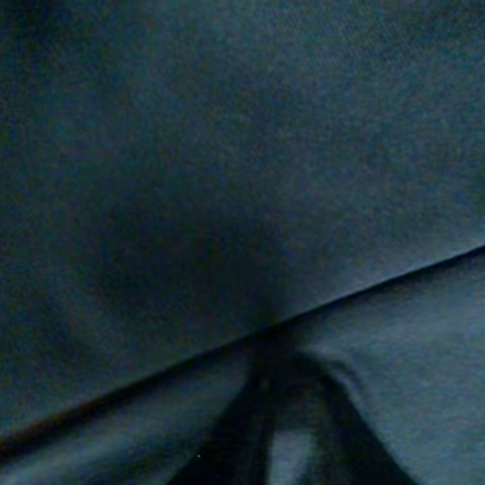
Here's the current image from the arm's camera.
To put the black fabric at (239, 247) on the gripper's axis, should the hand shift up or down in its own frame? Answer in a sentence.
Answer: To aim directly at the black fabric at (239, 247), the end effector must shift, in its own frame, up.
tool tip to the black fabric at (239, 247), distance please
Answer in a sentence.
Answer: The black fabric at (239, 247) sits 3.6 cm from the gripper's fingertips.
